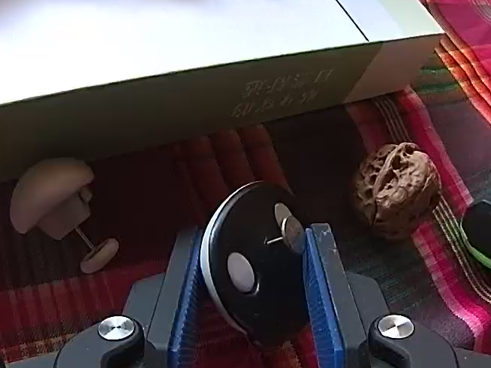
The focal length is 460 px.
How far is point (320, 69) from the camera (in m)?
0.15
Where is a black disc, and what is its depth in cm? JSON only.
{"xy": [267, 312], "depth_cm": 10.9}
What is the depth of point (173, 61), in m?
0.17
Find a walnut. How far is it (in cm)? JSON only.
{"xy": [396, 186], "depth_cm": 13.4}
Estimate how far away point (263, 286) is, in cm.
11.0
